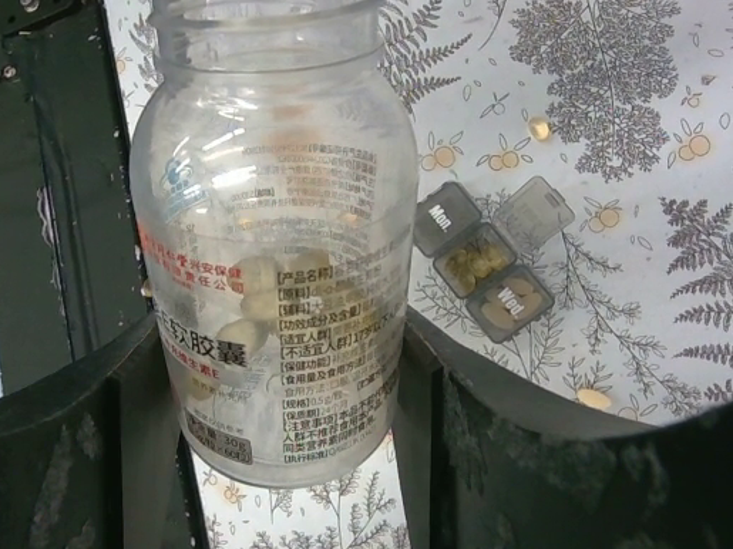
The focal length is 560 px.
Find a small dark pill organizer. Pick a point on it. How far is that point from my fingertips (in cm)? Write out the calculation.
Where the fingertips would meet: pixel (282, 314), depth ≈ 14.9 cm
Small dark pill organizer: pixel (508, 299), depth ≈ 29.0 cm
Ahead = object depth - fingertip depth = 29.0 - 14.9 = 14.1 cm
Right of the fingertips ≈ 11.7 cm
Down from the fingertips ≈ 1.1 cm
Straight-line distance = sqrt(ahead^2 + right^2 + down^2) = sqrt(14.1^2 + 11.7^2 + 1.1^2) = 18.4 cm
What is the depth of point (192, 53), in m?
0.076
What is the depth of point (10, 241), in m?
0.398
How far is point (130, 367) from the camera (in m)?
0.097
